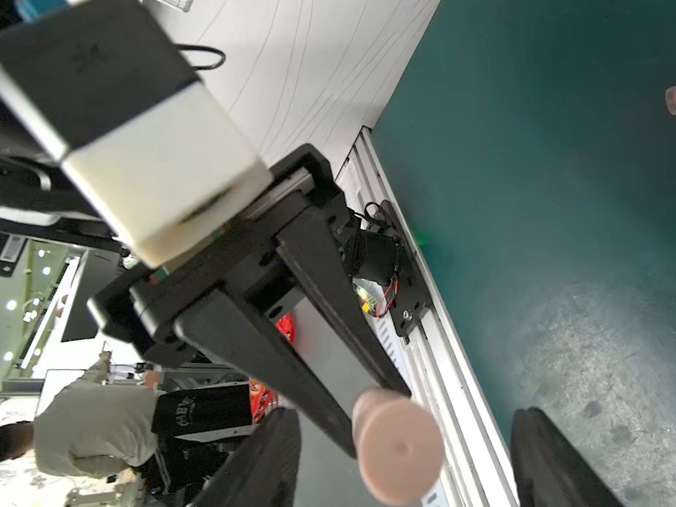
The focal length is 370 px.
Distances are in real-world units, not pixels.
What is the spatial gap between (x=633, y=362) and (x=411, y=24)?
1.823ft

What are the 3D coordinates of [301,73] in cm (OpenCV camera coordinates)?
(-5.7, -28.3, 61.3)

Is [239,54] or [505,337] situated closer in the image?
[505,337]

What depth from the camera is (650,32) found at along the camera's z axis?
250 millimetres

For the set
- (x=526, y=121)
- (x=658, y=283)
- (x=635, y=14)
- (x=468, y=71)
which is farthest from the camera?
(x=468, y=71)

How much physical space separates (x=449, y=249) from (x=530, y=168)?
0.415ft

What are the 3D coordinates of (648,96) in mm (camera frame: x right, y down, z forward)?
(243, -114, 245)

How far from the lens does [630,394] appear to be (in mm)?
232

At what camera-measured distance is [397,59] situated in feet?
2.014

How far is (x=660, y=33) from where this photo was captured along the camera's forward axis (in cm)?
24.3

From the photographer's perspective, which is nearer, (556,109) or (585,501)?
(585,501)

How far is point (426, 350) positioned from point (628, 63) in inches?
13.00

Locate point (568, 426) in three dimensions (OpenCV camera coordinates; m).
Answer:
(0.176, 0.123, 0.267)

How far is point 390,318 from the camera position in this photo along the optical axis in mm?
499

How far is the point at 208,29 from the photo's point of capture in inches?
22.01

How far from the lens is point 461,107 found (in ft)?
1.474

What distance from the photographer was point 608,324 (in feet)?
0.823

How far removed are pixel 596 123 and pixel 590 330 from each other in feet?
0.536

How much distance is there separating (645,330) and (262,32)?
1.955ft

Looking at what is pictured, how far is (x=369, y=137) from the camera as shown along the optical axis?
26.48 inches

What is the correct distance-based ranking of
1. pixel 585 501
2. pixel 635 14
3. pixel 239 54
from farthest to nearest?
pixel 239 54 > pixel 635 14 > pixel 585 501

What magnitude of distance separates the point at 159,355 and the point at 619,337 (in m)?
0.285

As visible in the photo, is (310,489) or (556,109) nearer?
(556,109)
